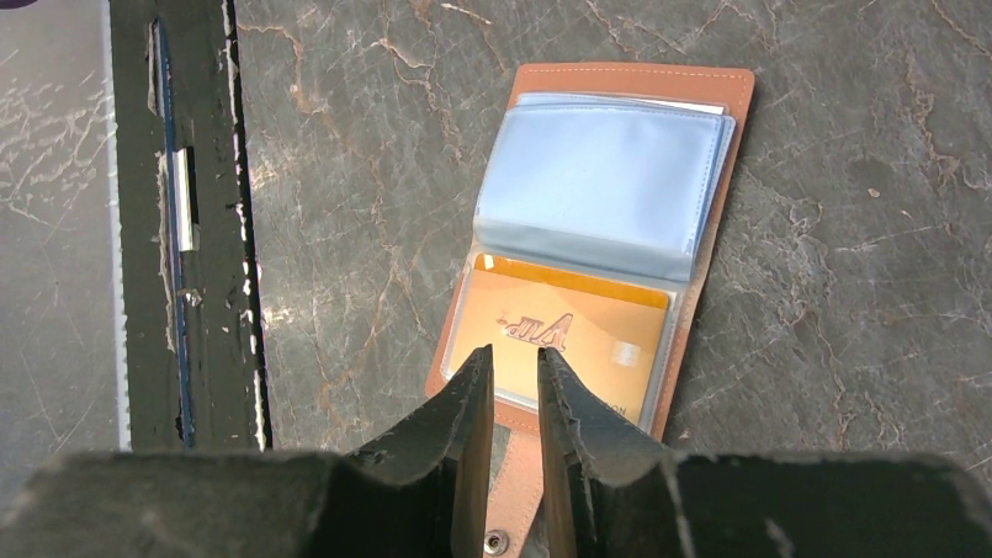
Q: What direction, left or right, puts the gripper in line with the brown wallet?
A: right
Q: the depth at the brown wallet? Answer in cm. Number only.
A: 21.4
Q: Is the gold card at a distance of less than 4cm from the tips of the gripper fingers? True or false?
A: False.
